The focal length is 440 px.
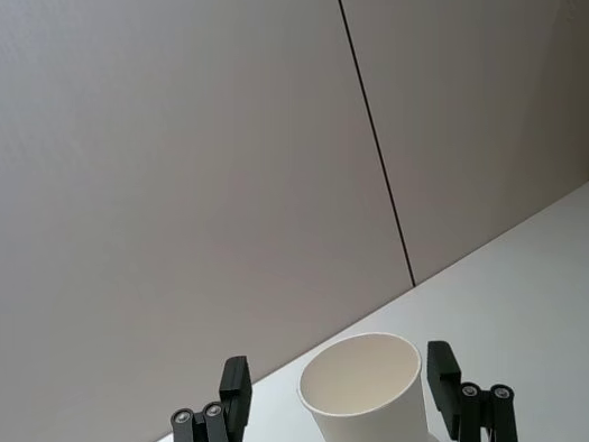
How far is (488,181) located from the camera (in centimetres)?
64.8

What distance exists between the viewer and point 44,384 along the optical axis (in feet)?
1.43

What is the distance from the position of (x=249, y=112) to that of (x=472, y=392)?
393 millimetres

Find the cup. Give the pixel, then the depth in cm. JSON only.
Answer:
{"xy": [364, 396], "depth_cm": 35.0}

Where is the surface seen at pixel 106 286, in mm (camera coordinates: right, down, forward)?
(-186, 65, 449)

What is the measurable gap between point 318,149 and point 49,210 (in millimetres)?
285

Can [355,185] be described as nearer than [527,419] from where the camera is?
No

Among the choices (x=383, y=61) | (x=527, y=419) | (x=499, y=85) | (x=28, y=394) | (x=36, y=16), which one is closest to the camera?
(x=527, y=419)

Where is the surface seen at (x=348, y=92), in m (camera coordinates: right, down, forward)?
(0.066, -0.156, 0.532)

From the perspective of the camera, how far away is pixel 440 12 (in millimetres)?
561

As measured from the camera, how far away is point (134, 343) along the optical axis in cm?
46.9

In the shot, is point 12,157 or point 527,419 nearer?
point 527,419

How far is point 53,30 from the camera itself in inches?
15.63

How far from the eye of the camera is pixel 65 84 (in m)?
0.41

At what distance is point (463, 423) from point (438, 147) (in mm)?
506

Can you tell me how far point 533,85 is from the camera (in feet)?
2.12

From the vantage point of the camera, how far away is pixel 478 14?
1.914ft

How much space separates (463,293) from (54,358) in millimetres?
467
